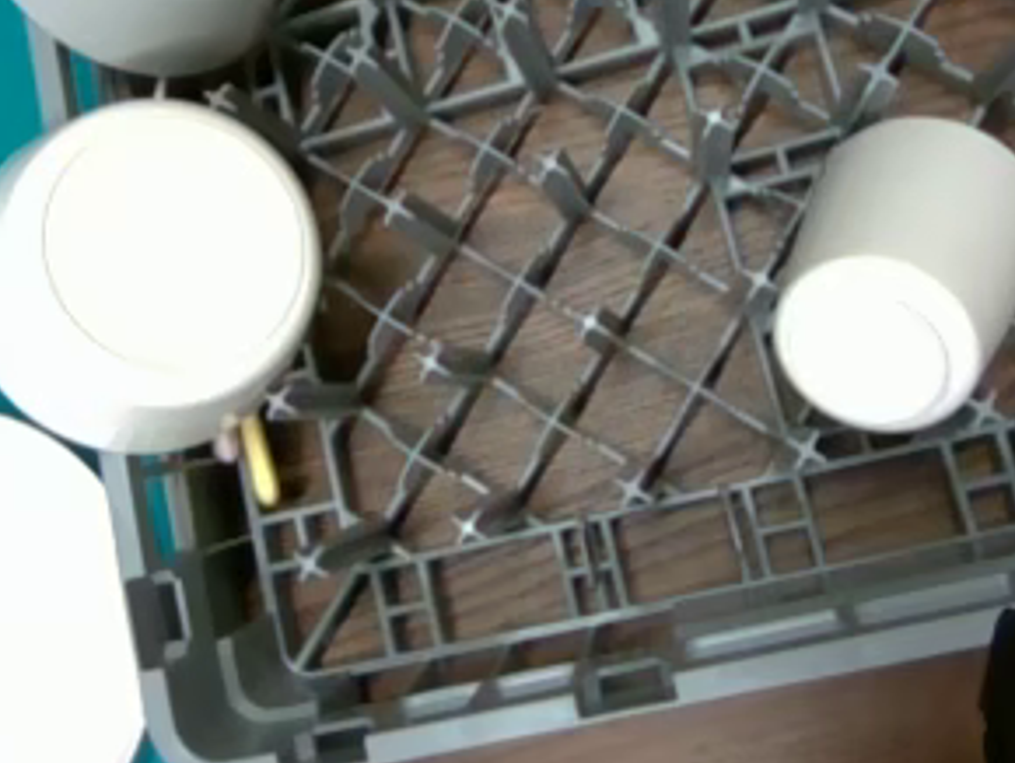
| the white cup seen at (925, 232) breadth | 6.2 centimetres. |
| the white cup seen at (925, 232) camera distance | 31.8 centimetres. |
